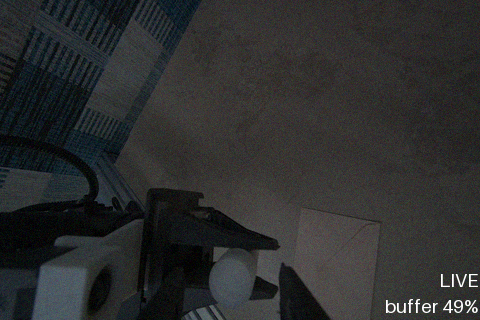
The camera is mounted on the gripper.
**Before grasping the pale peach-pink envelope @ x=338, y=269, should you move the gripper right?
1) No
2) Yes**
2

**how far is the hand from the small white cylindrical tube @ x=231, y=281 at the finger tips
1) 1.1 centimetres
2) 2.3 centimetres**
2

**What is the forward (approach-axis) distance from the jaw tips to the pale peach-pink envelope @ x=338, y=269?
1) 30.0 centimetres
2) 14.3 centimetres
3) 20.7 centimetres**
2

